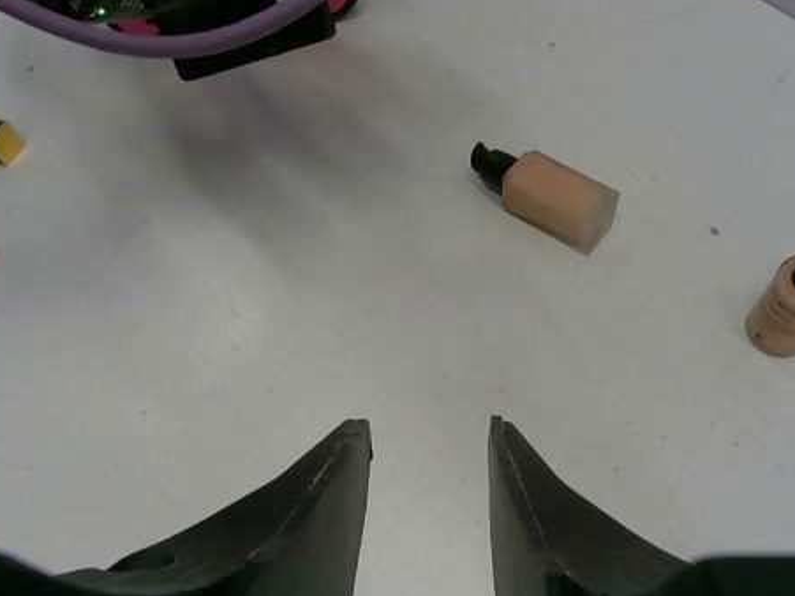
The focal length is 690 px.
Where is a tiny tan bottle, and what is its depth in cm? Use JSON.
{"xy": [552, 196], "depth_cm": 42.7}
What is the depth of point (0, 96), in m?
0.523
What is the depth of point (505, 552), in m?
0.106
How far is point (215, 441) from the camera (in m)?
0.383
